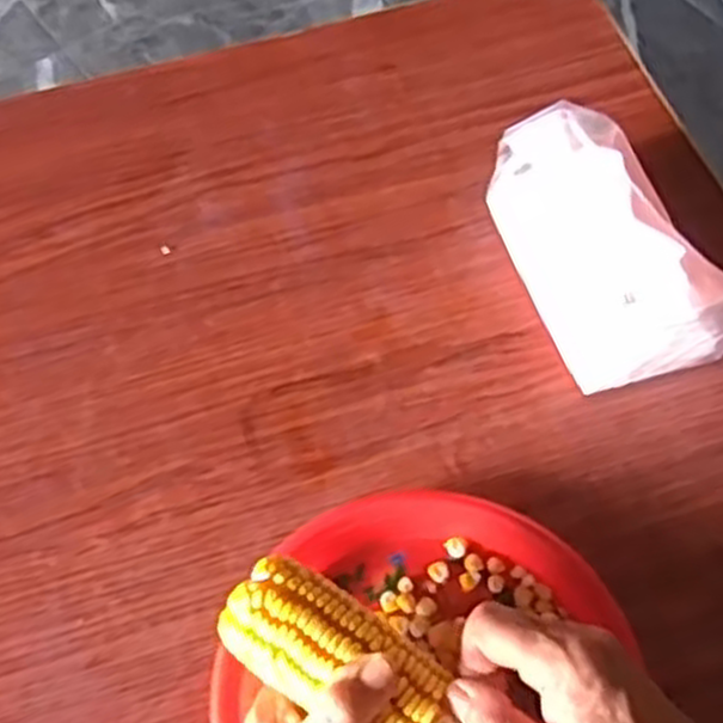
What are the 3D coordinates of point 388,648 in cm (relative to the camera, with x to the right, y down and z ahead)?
(1.2, 12.3, 40.2)

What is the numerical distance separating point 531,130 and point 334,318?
16.9cm

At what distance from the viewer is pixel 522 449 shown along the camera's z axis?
0.547 m

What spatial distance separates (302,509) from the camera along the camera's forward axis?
527 millimetres

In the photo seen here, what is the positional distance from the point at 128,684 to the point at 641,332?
33.4cm

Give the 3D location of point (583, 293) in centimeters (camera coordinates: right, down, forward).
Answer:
(12.9, -4.0, 54.5)

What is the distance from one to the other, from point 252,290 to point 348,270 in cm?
6.4

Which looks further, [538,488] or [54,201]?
[54,201]

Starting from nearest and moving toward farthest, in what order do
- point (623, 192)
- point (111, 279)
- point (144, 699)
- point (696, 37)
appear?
point (144, 699), point (623, 192), point (111, 279), point (696, 37)

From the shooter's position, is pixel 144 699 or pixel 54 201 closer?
pixel 144 699

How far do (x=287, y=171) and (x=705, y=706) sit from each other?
41.7 centimetres

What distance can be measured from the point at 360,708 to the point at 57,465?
24.9 cm

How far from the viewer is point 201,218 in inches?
24.48

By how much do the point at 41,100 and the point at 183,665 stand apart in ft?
1.378

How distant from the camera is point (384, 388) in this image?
22.28 inches

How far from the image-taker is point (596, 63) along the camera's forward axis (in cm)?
69.9

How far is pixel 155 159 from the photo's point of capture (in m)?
0.646

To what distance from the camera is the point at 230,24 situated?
56.60 inches

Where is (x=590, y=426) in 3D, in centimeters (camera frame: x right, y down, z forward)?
(13.5, 3.8, 55.3)

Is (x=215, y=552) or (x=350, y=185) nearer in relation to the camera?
(x=215, y=552)

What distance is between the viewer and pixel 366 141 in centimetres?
66.3

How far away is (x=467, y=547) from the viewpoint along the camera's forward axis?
510 millimetres

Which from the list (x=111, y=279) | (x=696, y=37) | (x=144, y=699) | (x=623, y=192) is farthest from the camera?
(x=696, y=37)
